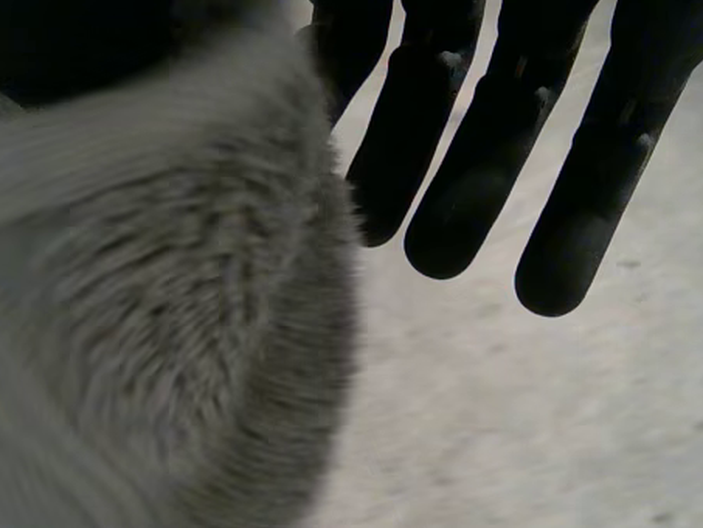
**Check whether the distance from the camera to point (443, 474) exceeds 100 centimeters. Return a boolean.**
false

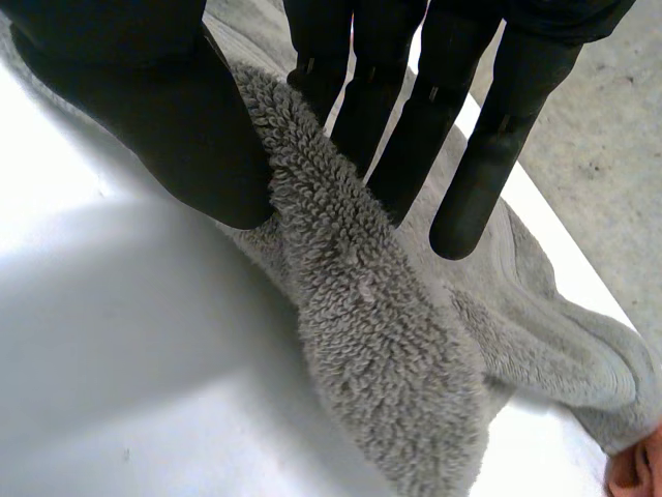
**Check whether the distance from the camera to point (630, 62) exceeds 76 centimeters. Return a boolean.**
false

